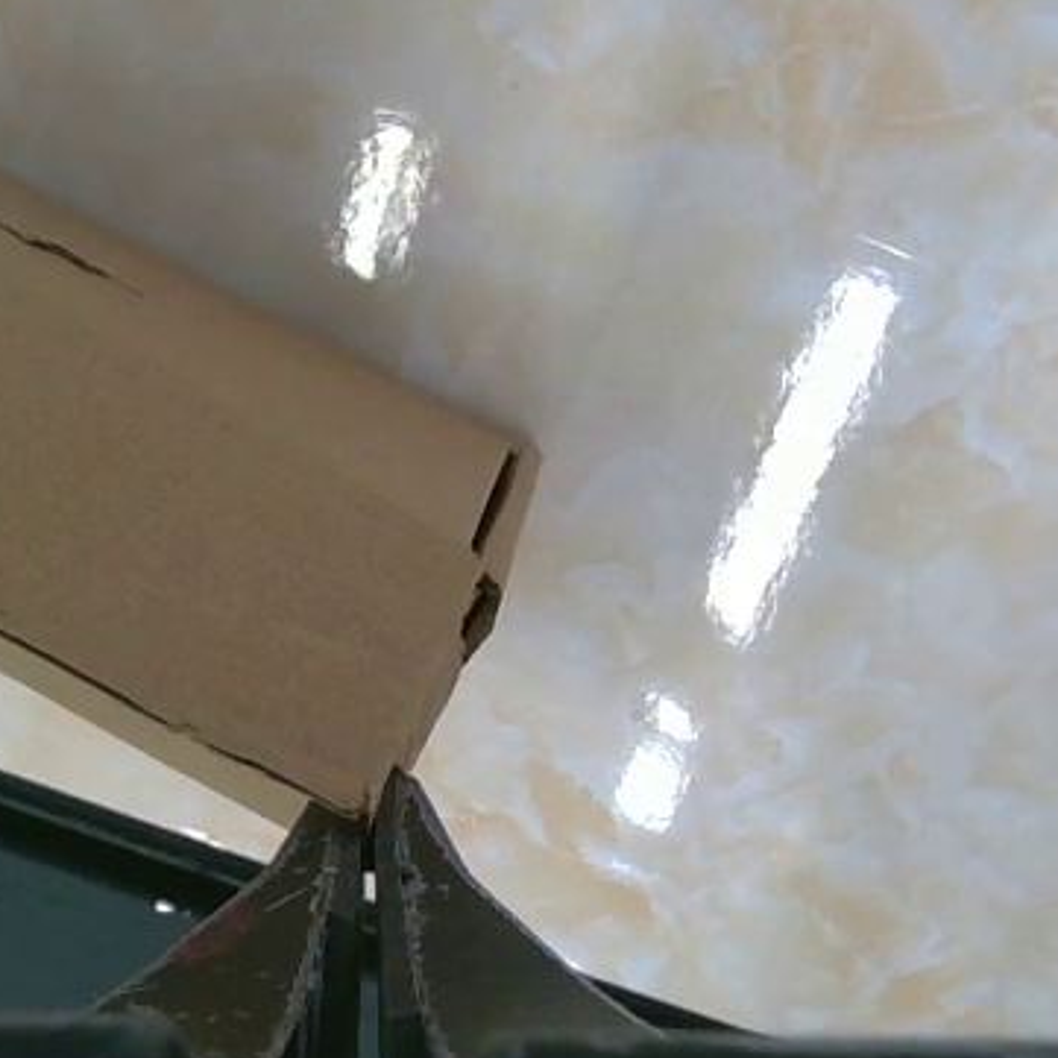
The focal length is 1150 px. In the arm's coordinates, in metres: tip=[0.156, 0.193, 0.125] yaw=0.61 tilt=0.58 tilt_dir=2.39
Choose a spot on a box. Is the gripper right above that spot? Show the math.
Box: pixel (171, 511)
Where the gripper would land: (448, 572)
Offset right in the image ≈ -0.026 m
Offset up in the image ≈ 0.036 m
Image right, in the arm's axes = (cos(yaw), sin(yaw)) = (cos(0.61), sin(0.61)) = (0.820, 0.573)
Image up, in the arm's axes = (-sin(yaw), cos(yaw)) = (-0.573, 0.820)
Move = offset right · image right + offset up · image up = -0.026 · (0.820, 0.573) + 0.036 · (-0.573, 0.820) = (-0.042, 0.015) m
New position = tip + move = (0.156, 0.193) + (-0.042, 0.015) = (0.114, 0.208) m
Length of the move = √((-0.042)² + 0.015²) = 0.045 m
Lined up (within 0.02 m)? 0.045 ≥ 0.02, so no
